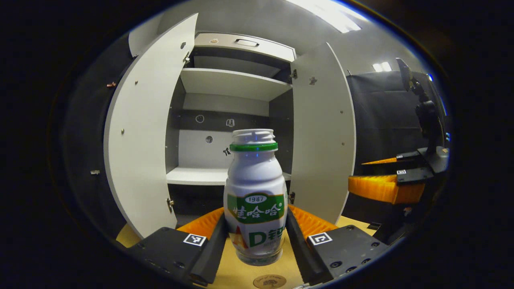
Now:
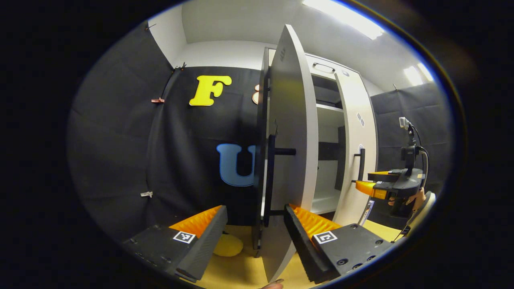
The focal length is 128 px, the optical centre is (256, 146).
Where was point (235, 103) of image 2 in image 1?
hidden
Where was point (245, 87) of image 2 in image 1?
hidden
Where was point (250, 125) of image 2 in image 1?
hidden
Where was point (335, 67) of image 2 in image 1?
[261, 42]
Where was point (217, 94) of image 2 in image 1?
hidden
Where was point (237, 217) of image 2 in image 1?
hidden
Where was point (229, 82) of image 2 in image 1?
hidden
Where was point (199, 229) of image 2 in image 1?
on the gripper
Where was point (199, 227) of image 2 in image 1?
on the gripper
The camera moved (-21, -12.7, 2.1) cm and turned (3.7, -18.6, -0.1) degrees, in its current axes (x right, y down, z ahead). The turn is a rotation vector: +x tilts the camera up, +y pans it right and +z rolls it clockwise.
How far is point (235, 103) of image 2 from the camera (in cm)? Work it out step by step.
Same point in image 1: hidden, so can't triangulate
Depth by eye ≈ 86.1 cm
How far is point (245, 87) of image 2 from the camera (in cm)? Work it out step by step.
Same point in image 1: hidden, so can't triangulate
Depth by eye ≈ 89.2 cm
